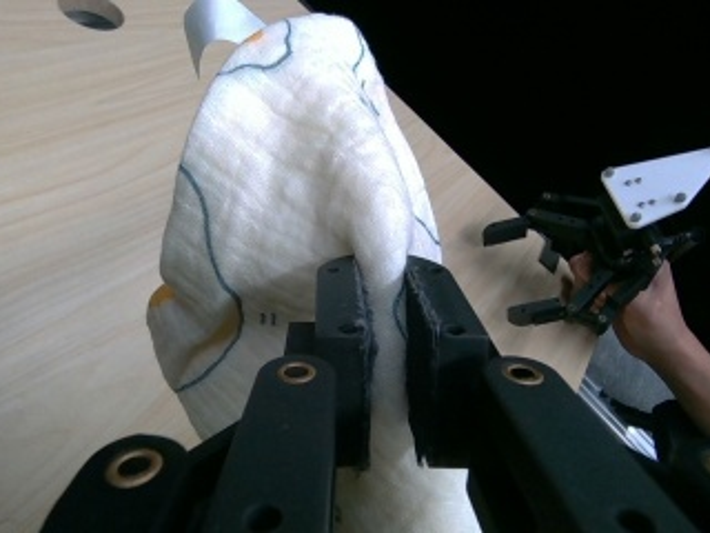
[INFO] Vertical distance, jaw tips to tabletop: 187mm.
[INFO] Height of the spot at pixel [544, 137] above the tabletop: 31mm.
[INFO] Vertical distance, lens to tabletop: 270mm.
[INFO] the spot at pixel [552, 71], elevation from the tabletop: 90mm.
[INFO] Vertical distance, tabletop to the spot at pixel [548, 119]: 49mm.
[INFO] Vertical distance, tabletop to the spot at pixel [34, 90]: 0mm.
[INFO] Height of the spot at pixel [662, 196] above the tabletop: 147mm.
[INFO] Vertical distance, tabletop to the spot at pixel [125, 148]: 0mm.
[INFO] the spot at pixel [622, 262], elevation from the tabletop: 95mm.
